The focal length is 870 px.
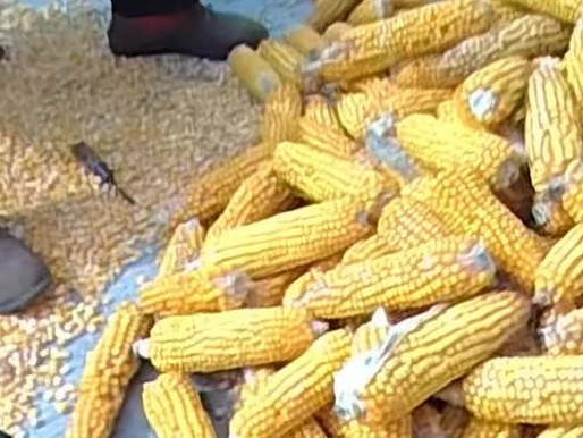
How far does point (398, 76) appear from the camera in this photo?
0.979 meters

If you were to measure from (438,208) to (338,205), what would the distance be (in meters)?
0.114

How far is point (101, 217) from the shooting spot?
1065 millimetres

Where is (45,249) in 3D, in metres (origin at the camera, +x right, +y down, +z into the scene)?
(-0.290, 0.036, 1.034)

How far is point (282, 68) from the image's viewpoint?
125.3 centimetres

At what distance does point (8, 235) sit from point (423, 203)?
1.694 feet

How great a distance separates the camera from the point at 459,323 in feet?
2.264

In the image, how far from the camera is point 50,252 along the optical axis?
1.029m

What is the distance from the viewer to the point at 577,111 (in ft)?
2.638

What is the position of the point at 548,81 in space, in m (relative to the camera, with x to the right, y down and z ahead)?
(0.239, -0.128, 0.813)

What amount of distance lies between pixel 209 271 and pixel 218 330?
6.0cm

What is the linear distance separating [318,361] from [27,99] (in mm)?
769

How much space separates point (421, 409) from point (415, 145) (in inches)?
10.63

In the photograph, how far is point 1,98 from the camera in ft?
4.320

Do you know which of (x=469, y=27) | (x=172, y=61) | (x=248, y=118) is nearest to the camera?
(x=469, y=27)

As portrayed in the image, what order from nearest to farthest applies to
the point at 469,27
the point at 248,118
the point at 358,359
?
1. the point at 358,359
2. the point at 469,27
3. the point at 248,118

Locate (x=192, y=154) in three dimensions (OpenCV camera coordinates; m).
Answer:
(-0.131, -0.084, 1.152)

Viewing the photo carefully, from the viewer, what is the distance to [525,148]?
0.789m

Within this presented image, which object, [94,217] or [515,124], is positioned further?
[94,217]

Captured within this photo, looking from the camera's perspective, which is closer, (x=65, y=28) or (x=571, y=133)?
(x=571, y=133)

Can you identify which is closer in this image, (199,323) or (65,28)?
(199,323)

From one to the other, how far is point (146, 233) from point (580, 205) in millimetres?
537

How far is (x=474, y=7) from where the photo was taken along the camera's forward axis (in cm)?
91.6
